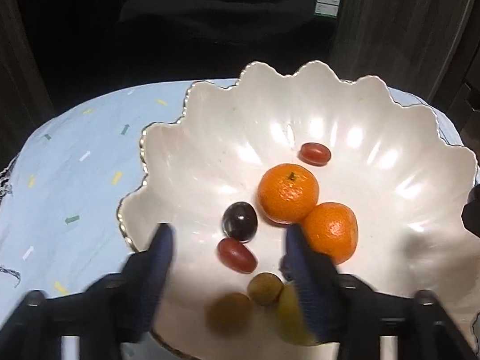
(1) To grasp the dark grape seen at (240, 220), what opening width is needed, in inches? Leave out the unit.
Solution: 1.0
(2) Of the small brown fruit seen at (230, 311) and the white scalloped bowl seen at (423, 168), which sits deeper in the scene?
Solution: white scalloped bowl
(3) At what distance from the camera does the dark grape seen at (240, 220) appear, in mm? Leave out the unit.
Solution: 183
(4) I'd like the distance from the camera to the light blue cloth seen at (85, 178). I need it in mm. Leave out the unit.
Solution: 230
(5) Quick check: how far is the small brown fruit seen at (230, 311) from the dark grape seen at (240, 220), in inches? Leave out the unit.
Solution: 2.4
